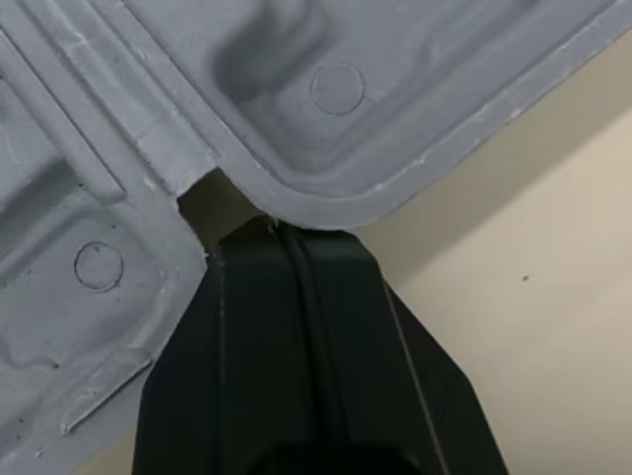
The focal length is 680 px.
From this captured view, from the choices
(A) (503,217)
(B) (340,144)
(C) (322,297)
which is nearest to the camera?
(C) (322,297)

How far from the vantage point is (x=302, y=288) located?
78mm

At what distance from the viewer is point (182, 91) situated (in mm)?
85

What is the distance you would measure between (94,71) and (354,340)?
50 millimetres

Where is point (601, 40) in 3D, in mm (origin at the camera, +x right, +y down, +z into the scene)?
(34, -24, 84)

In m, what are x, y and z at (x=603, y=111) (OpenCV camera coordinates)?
(0.048, -0.021, 0.119)

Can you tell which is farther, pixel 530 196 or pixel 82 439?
pixel 530 196

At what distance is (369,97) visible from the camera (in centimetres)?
10.0

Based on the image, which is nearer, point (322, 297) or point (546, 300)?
point (322, 297)

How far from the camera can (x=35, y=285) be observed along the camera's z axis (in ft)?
0.34

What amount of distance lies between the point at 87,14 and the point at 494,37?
0.06 m

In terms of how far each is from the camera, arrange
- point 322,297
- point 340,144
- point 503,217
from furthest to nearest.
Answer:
point 503,217, point 340,144, point 322,297

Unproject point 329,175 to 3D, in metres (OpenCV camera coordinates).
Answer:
(0.002, -0.008, 0.090)

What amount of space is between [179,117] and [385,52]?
34 millimetres

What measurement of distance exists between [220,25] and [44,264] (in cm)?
4.8

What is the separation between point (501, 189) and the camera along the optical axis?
0.390ft

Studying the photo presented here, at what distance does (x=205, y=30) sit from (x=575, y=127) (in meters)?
0.07

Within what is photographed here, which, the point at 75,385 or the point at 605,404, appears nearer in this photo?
the point at 75,385

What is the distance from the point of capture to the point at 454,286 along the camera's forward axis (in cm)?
11.8

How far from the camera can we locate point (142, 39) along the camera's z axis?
0.09 meters

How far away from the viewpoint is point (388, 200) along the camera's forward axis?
0.285 feet

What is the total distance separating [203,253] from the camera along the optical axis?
87 mm
